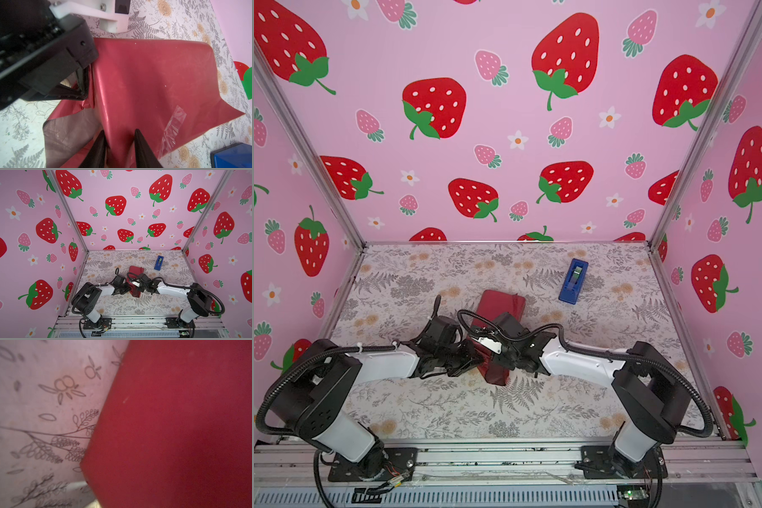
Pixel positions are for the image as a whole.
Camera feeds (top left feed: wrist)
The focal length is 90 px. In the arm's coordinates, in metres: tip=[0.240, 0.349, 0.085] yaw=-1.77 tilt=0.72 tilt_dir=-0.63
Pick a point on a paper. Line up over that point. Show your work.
Paper: pixel (154, 80)
Spot straight below the gripper: (118, 135)
Offset right in the image ≈ 0.043 m
Offset up in the image ≈ 0.055 m
Image right, in the arm's axes = (cos(yaw), sin(yaw)) = (cos(-1.77), sin(-1.77)) = (-0.198, -0.980)
Image up, in the arm's axes = (-sin(yaw), cos(yaw)) = (0.980, -0.198)
Move = offset right × image right + offset up × image up = 0.043 × (-0.198, -0.980) + 0.055 × (0.980, -0.198) = (0.045, -0.053) m
New position = tip + move = (0.240, 0.349) + (0.045, -0.053) = (0.285, 0.296) m
Length of the move = √(0.045² + (-0.053)²) = 0.070 m
Lined up already (within 0.02 m)? 0.070 ≥ 0.02, so no
